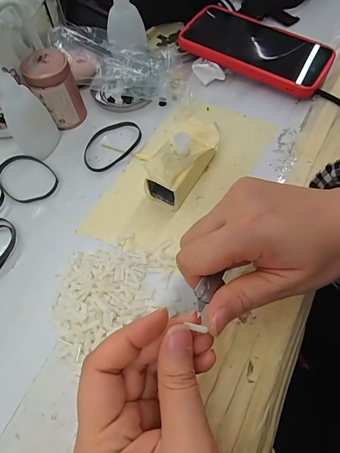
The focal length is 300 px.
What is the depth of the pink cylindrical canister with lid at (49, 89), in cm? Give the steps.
Edges: (36, 50), (75, 127)
Actual span ≈ 9.0 cm
Span in pixels = √((75 − 36)² + (127 − 50)²) = 86 px
Depth = focal length × actual span / span in pixels = 300 × 9.0 / 86 = 31.4 cm
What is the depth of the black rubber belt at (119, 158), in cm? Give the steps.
Edges: (84, 164), (137, 125)
Actual span ≈ 6.8 cm
Span in pixels = √((137 − 84)² + (164 − 125)²) = 66 px
Depth = focal length × actual span / span in pixels = 300 × 6.8 / 66 = 30.9 cm
